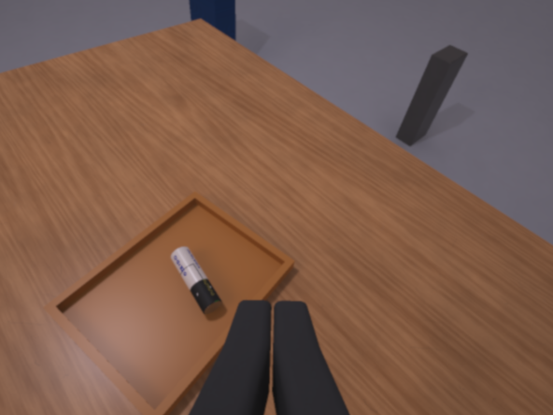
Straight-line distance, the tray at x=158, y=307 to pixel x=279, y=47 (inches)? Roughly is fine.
84 inches
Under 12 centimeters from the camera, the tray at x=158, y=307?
No
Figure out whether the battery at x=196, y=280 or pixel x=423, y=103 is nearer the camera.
The battery at x=196, y=280
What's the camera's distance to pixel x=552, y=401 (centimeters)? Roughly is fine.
22 centimeters
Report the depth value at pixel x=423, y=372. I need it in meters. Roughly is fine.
0.23 meters
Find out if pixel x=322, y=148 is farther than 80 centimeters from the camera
No
